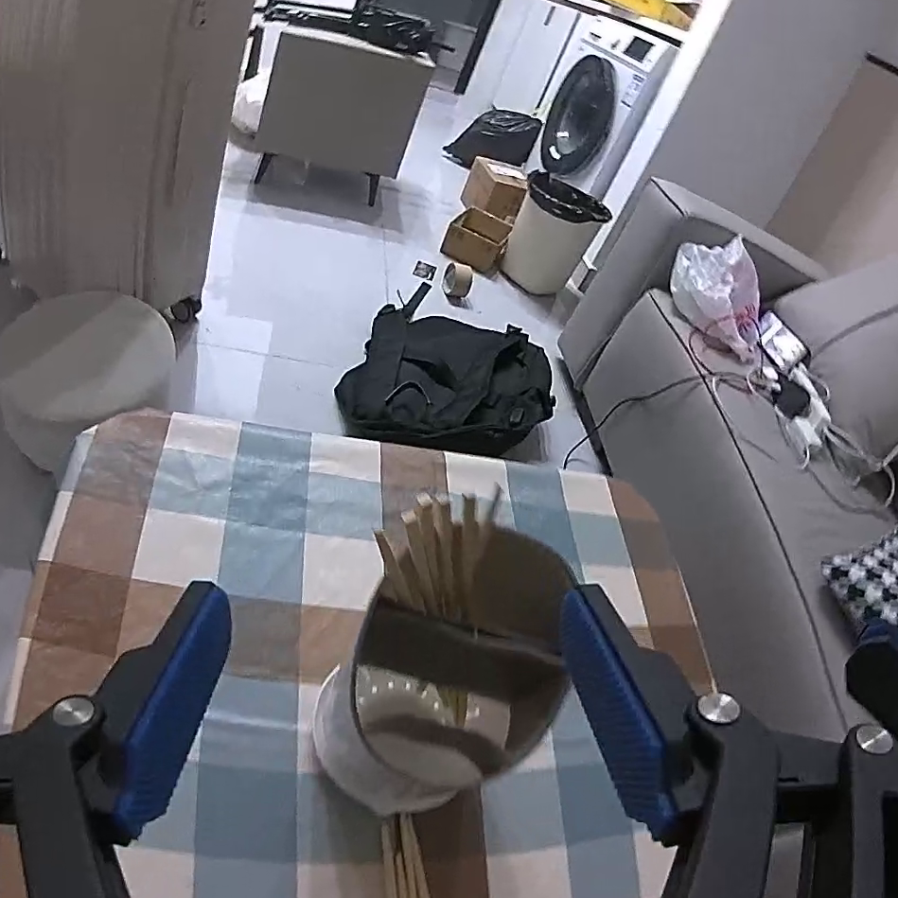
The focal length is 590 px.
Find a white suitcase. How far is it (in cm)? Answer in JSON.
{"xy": [117, 32], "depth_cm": 54.3}
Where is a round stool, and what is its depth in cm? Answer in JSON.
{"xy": [86, 357], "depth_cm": 71.4}
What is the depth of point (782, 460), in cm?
76.2
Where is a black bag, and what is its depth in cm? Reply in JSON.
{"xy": [438, 382], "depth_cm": 106.6}
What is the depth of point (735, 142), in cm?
129.7
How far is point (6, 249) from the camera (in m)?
0.936
